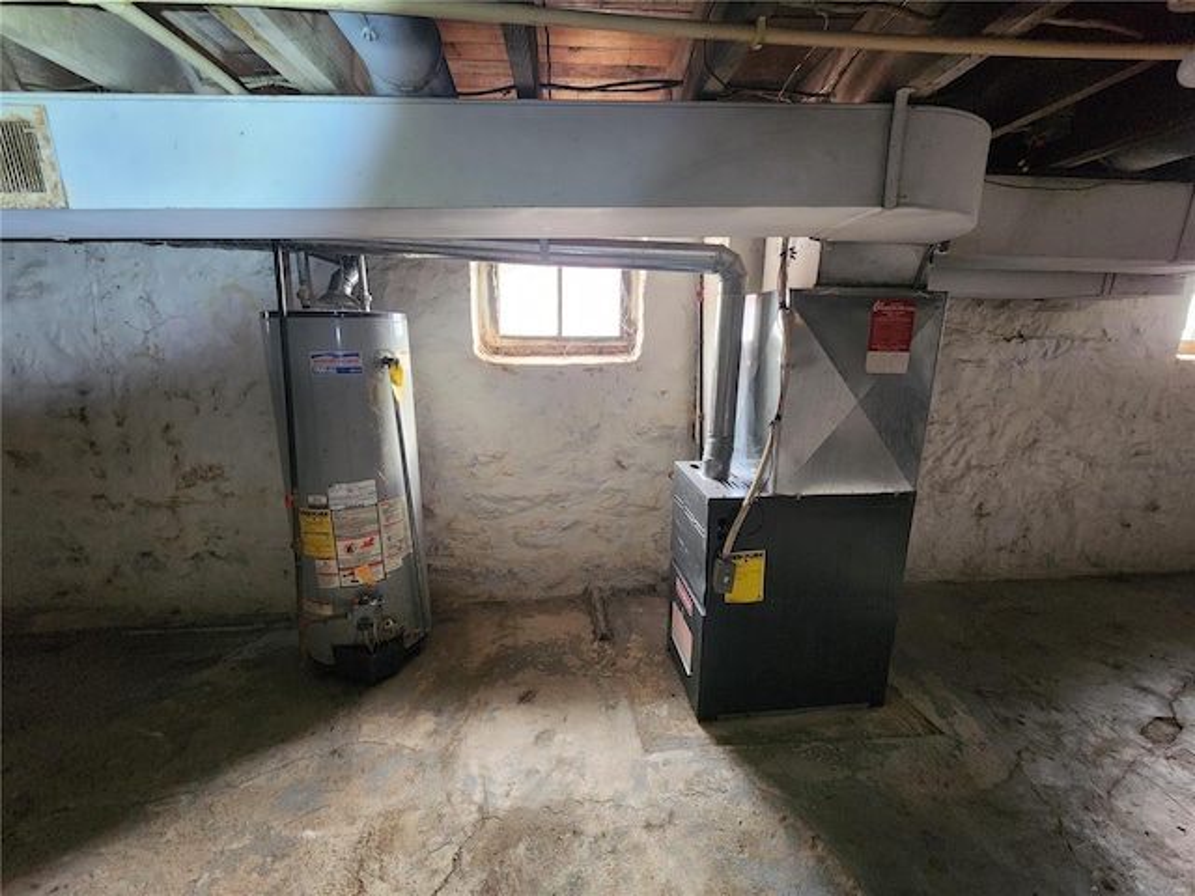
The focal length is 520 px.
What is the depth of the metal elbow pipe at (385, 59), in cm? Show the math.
Endpoints: (330, 13), (455, 96)
True size ≈ 28.5 cm
Size in the image = √((455 - 330)² + (96 - 13)²) = 150 px
Distance = focal length · true size / size in the image = 520 · 28.5 / 150 = 98.8 cm
